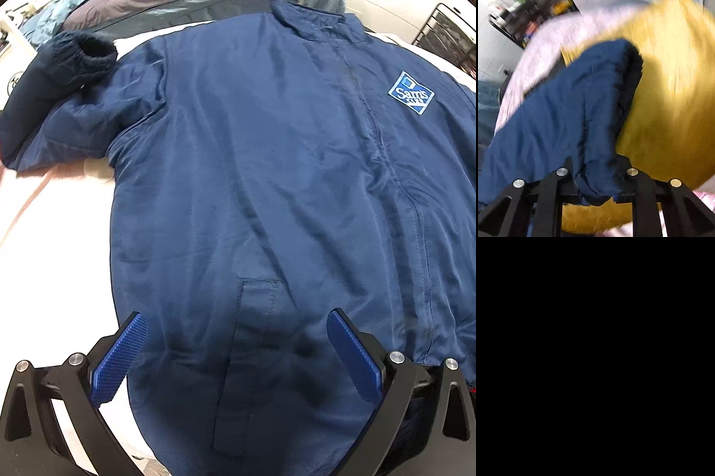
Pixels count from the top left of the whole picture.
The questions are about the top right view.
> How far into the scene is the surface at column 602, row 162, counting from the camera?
around 7.5 cm
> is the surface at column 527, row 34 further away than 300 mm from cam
yes
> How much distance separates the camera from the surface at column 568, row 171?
around 7.8 cm
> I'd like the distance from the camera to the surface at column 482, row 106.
around 69.1 cm
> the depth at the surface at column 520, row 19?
around 42.1 cm
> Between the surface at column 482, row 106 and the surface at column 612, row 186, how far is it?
around 96.6 cm
